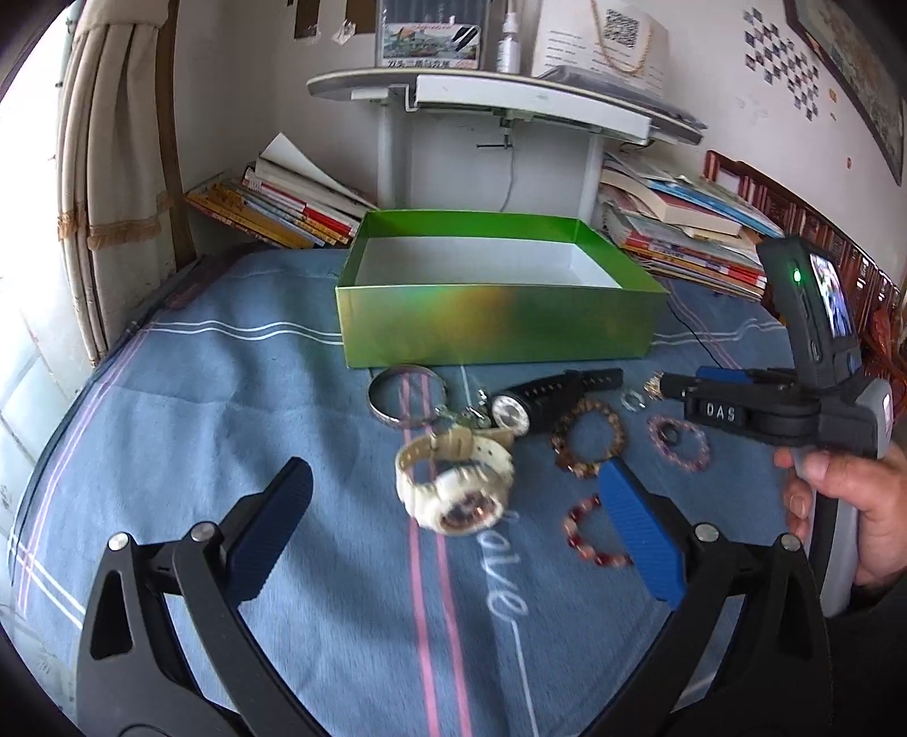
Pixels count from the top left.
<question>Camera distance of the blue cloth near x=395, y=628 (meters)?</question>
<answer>Roughly 0.126 m.</answer>
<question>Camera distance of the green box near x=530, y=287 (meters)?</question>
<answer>Roughly 0.240 m.</answer>
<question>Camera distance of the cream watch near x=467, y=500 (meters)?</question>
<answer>Roughly 0.158 m.</answer>
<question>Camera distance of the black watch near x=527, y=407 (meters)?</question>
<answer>Roughly 0.210 m.</answer>
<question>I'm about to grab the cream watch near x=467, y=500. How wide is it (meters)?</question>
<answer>Something like 0.059 m.</answer>
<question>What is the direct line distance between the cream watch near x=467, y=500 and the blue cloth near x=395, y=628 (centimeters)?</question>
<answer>Around 7.5 cm.</answer>
